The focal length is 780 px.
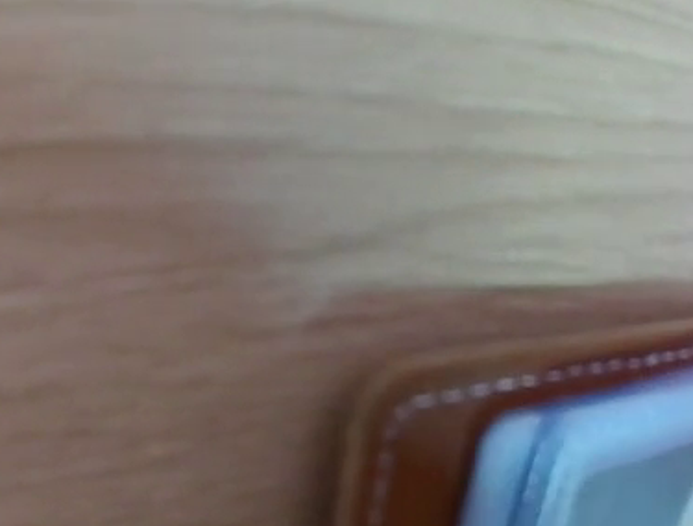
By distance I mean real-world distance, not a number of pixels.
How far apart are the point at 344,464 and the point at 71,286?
0.031 metres

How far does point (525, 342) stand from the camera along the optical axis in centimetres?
7.4

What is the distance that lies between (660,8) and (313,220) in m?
0.041

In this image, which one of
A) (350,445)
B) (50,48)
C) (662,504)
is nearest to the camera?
(50,48)

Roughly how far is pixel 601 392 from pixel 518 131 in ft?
0.092

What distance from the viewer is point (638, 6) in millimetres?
66

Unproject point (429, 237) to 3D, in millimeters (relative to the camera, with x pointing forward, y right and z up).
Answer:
(65, 7, 2)

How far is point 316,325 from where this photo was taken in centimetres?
6.3

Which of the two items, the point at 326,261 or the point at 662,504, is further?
the point at 662,504

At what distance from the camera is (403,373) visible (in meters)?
0.065

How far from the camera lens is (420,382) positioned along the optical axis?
0.212ft

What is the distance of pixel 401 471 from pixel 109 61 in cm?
4.1

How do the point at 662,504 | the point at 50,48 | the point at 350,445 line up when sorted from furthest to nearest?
the point at 662,504 > the point at 350,445 > the point at 50,48

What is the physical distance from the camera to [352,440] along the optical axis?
0.216ft

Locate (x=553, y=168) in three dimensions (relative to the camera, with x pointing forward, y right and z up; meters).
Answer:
(0.069, 0.019, 0.009)

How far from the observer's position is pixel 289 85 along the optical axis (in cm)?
5.4

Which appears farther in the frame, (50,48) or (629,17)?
(629,17)

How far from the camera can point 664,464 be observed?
0.083m

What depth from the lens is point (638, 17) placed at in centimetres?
6.7

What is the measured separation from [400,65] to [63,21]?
0.025 m

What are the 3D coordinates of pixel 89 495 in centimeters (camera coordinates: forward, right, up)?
(5.8, -2.1, -1.8)

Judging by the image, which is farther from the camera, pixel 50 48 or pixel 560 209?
pixel 560 209

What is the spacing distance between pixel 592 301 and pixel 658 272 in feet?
0.034
